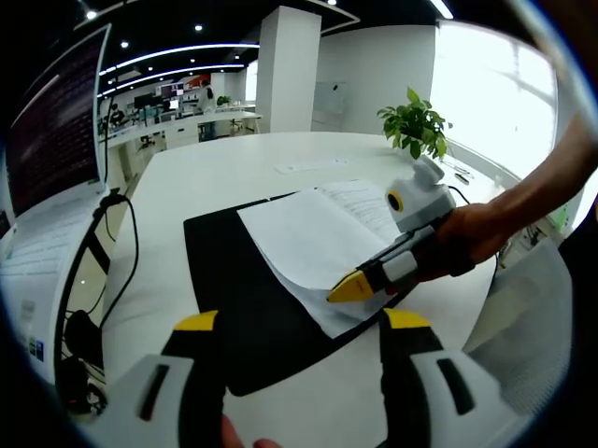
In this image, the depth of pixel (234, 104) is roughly 179 inches.
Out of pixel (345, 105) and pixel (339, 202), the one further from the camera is pixel (345, 105).
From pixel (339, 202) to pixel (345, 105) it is 124 inches.
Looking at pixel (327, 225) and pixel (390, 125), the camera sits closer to pixel (327, 225).
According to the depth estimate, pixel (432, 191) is 7 inches from the camera.
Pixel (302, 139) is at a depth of 38 inches.
